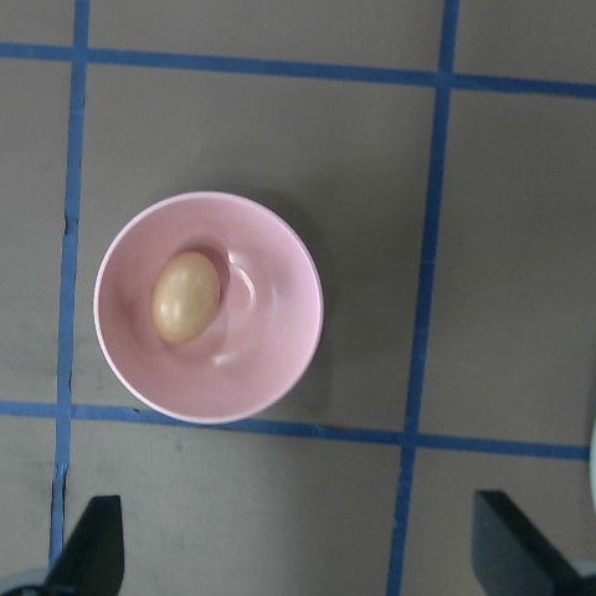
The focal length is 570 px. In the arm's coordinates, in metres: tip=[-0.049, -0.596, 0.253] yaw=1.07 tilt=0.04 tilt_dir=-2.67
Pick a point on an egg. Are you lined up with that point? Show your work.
Egg: pixel (185, 294)
Spot straight below the gripper: (279, 367)
Error right in the picture ≈ -0.058 m
Error up in the picture ≈ 0.046 m
Picture right, in the arm's axes = (cos(yaw), sin(yaw)) = (cos(1.07), sin(1.07)) = (0.480, 0.877)
Picture up, in the arm's axes = (-sin(yaw), cos(yaw)) = (-0.877, 0.480)
Move = error right * picture right + error up * picture up = -0.058 * (0.480, 0.877) + 0.046 * (-0.877, 0.480) = (-0.068, -0.029) m
Goal = tip + move = (-0.049, -0.596) + (-0.068, -0.029) = (-0.117, -0.625) m
Distance to move = sqrt((-0.068)^2 + (-0.029)^2) = 0.074 m
Lined up (within 0.02 m)? 0.074 >= 0.02, so no
